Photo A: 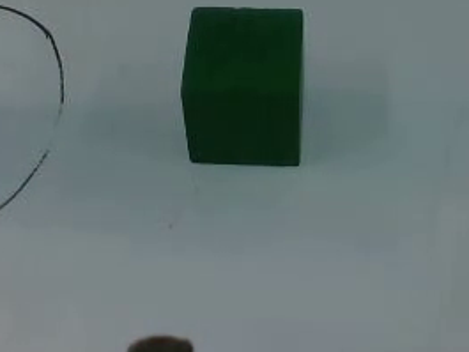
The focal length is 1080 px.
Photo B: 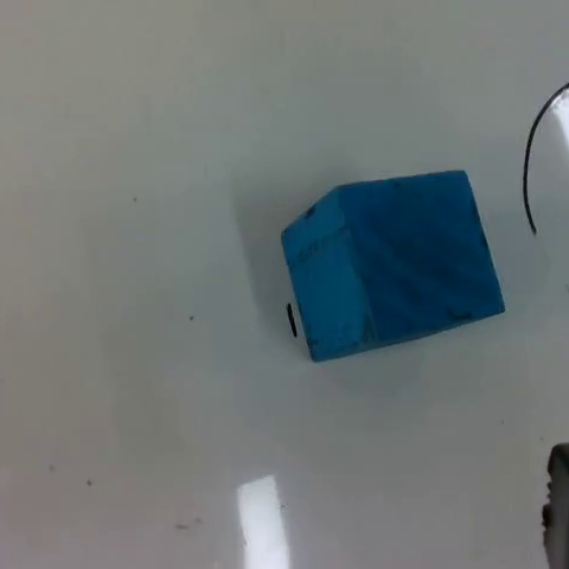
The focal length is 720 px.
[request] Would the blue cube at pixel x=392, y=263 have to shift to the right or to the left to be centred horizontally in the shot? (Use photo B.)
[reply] Left
